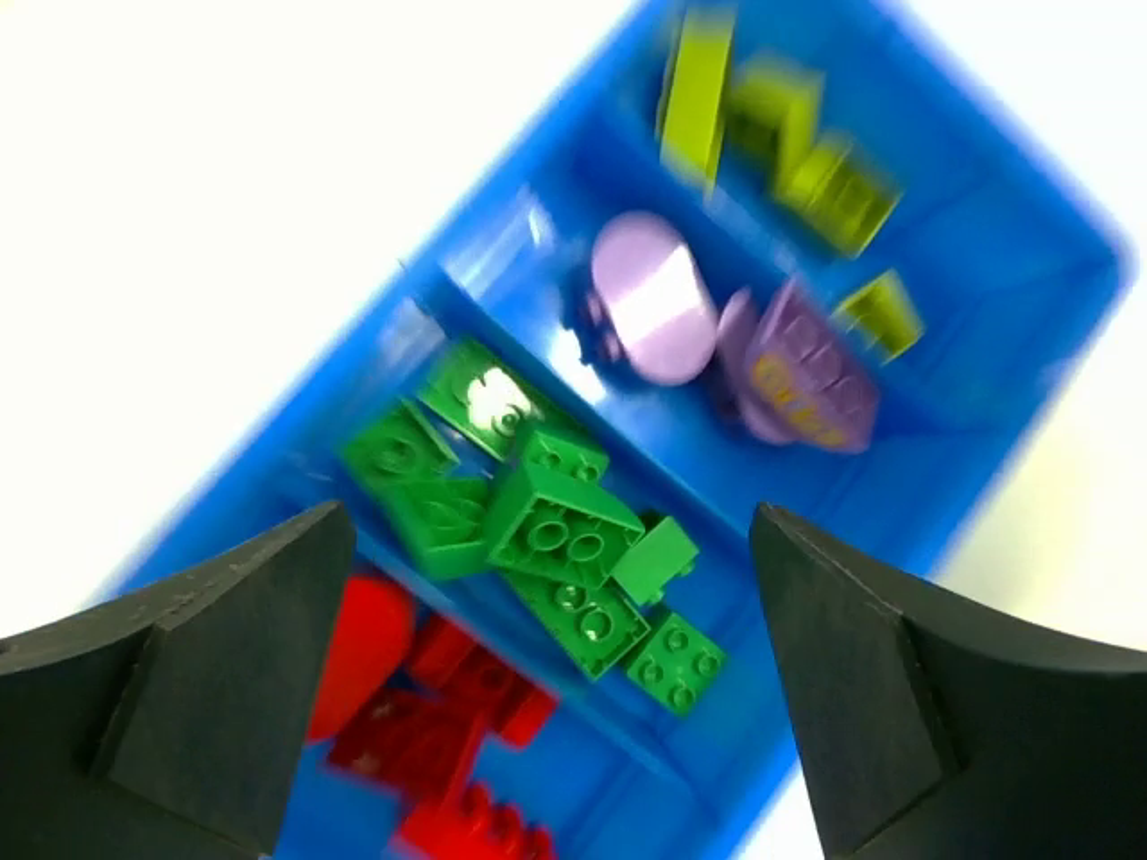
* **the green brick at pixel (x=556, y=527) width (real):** 5.1cm
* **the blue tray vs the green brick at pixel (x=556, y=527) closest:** The green brick
